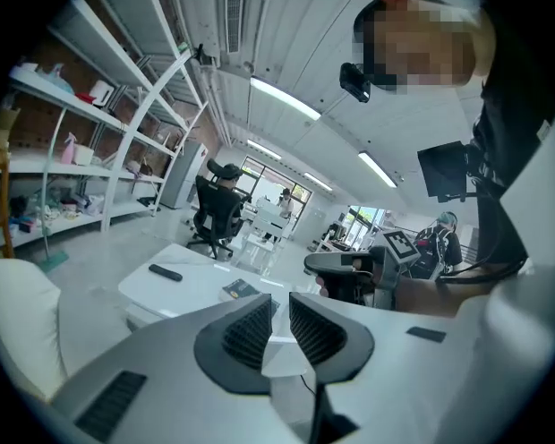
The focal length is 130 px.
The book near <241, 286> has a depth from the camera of 0.63 meters.
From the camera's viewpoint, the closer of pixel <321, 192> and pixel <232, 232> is pixel <232, 232>.
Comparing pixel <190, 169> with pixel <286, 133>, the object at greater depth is pixel <286, 133>.
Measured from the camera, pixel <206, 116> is 2.28 meters away.
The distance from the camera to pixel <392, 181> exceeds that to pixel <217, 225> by 0.87 meters.
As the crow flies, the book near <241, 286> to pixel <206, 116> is 3.36 meters.
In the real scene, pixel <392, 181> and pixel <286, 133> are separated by 2.61 meters, point to point.
